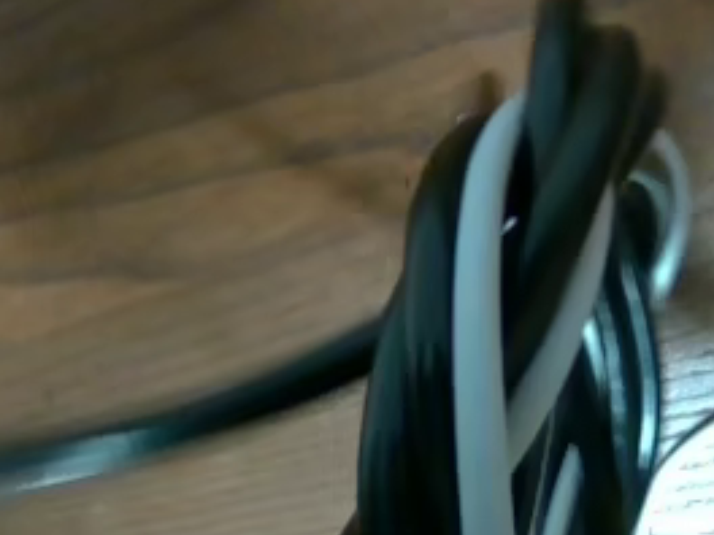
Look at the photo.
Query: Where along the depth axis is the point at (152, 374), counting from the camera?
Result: 23.1cm
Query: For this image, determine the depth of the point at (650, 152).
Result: 15.8cm
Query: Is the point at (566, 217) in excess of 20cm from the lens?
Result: nope
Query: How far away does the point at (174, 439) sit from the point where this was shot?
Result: 23.3cm
